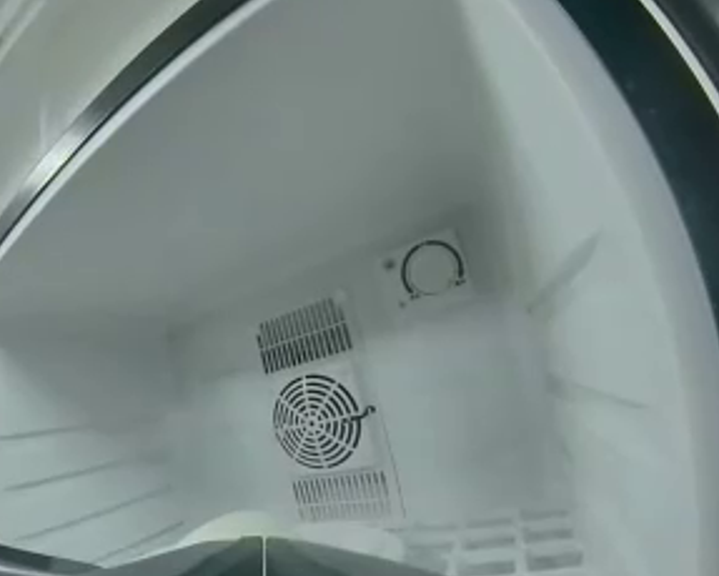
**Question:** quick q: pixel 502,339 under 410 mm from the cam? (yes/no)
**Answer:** Yes

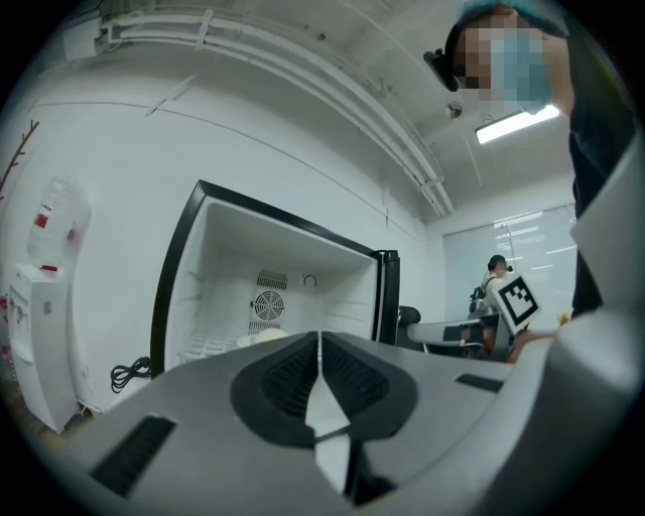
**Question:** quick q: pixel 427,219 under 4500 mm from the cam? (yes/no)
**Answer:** Yes

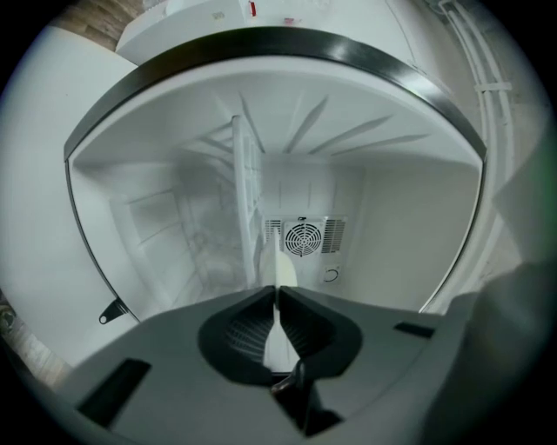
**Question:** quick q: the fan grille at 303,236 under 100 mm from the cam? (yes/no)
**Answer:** No

